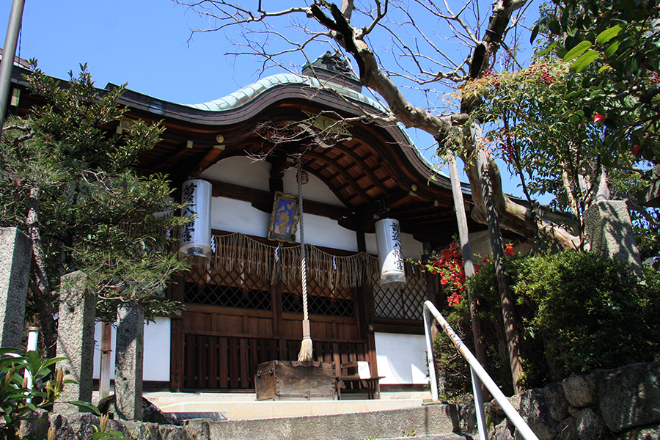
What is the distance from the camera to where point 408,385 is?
30.8 feet

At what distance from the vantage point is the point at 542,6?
5852 mm

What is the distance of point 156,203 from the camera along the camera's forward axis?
16.6 feet

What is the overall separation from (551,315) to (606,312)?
35 centimetres

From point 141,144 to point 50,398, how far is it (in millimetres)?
2762

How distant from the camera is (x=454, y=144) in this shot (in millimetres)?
5117

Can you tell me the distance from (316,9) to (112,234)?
2.63m

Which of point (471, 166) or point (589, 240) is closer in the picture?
point (589, 240)

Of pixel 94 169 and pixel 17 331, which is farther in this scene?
pixel 94 169

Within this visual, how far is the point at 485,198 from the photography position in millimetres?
5309

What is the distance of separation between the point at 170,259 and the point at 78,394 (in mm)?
1436

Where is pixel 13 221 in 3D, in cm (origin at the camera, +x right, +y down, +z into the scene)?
(-245, 1, 426)

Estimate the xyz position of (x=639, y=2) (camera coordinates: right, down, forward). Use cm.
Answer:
(169, -119, 301)

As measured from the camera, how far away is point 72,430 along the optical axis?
9.89 ft

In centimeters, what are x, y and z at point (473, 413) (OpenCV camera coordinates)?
(126, 171, 485)

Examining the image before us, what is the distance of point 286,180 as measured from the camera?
30.8 ft

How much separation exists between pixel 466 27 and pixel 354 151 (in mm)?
3396

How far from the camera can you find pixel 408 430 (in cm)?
495

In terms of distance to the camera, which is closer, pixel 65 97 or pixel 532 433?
pixel 532 433

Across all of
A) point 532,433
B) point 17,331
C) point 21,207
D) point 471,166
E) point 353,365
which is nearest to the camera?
point 532,433

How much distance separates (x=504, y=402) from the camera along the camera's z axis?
10.3ft

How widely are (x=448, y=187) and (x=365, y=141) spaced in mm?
1728

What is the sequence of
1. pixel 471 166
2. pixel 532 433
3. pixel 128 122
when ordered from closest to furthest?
pixel 532 433 → pixel 471 166 → pixel 128 122
